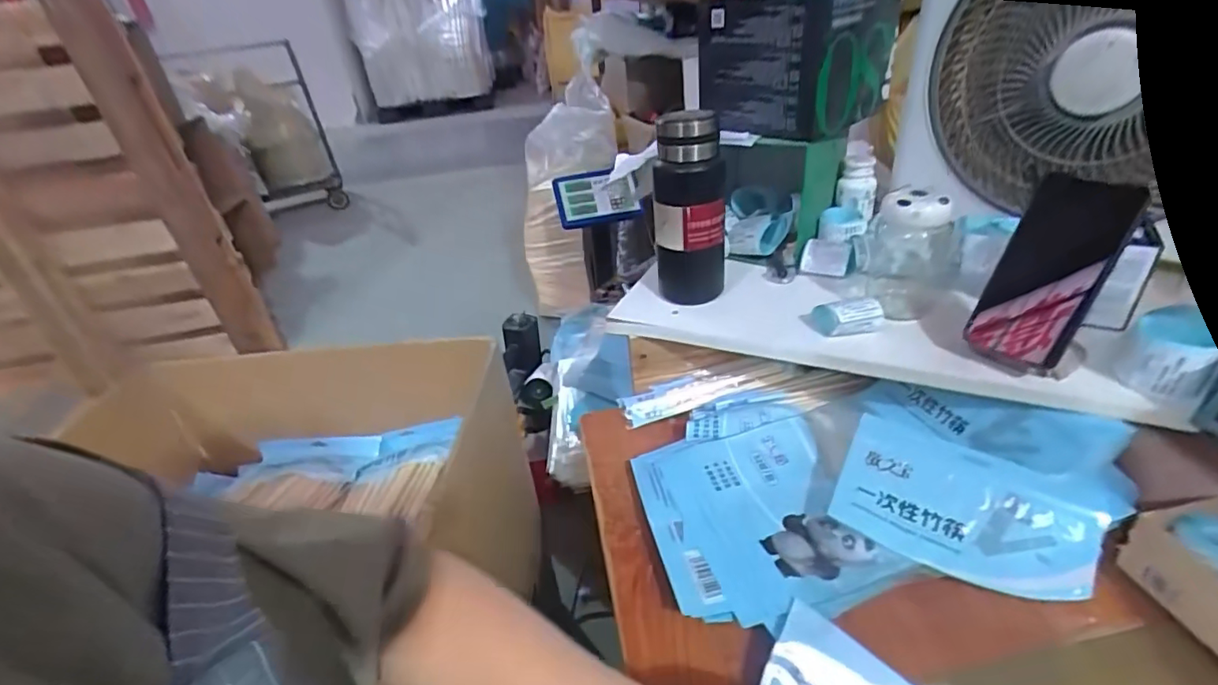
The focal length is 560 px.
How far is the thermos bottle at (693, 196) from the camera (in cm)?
65.8
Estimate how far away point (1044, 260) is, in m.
0.490
